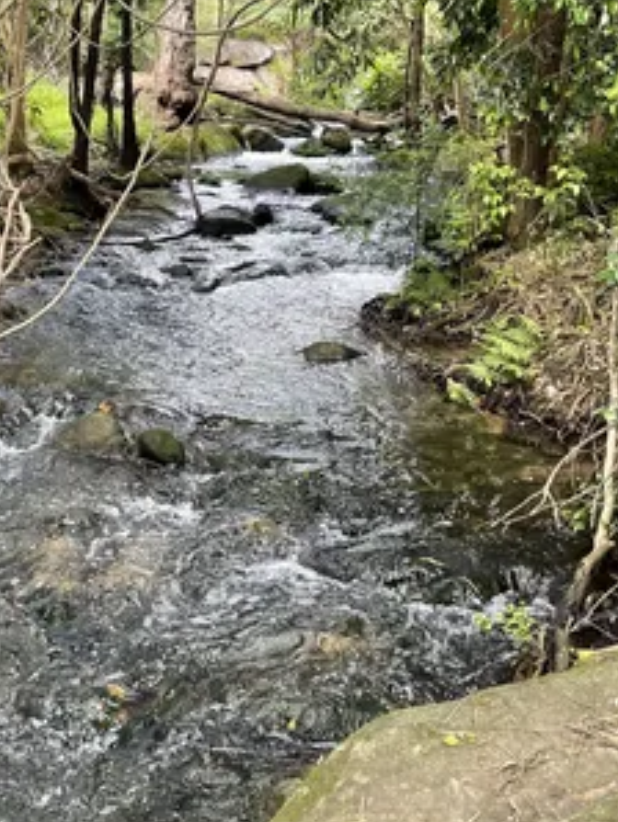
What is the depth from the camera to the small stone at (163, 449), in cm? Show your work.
Edges: (136, 447), (185, 447)
Physical span parallel to the image plane ≈ 30.4 cm
Span in the image = 185 - 136 = 49 px
Focal length ≈ 970 px
Distance = focal length × physical span / span in the image = 970 × 30.4 / 49 = 601.8 cm
